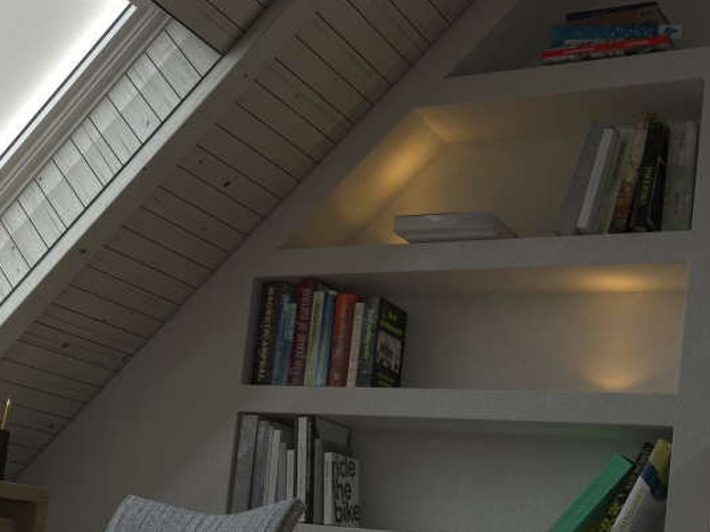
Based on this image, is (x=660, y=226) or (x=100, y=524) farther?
(x=100, y=524)

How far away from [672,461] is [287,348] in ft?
3.15

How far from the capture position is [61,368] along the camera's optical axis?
2.85 metres

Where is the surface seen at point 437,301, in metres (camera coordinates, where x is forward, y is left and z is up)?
(2.85, -0.20, -0.09)

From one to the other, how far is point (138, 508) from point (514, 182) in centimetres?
135

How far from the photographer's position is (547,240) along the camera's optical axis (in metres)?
2.54

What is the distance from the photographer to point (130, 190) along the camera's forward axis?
8.22ft

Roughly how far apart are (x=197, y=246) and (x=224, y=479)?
1.84 ft

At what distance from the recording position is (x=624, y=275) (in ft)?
8.30

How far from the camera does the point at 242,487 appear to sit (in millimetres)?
2737

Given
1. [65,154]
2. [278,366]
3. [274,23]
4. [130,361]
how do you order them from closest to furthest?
[274,23]
[65,154]
[278,366]
[130,361]

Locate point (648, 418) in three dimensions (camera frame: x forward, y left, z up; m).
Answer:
(2.33, -0.59, -0.30)

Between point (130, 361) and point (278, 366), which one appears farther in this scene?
point (130, 361)

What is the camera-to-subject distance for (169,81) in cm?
250

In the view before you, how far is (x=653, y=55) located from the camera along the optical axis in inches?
101

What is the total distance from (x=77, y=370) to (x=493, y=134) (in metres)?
1.16

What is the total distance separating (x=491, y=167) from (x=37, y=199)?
106 cm

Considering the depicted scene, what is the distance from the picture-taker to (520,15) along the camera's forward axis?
279cm

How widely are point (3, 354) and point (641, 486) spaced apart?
1.43m

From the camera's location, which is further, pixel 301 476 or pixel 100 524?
pixel 100 524

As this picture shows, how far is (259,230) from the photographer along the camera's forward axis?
291 centimetres

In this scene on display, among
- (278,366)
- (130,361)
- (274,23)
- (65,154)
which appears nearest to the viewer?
(274,23)

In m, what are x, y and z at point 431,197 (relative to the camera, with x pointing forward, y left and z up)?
(2.94, -0.19, 0.16)
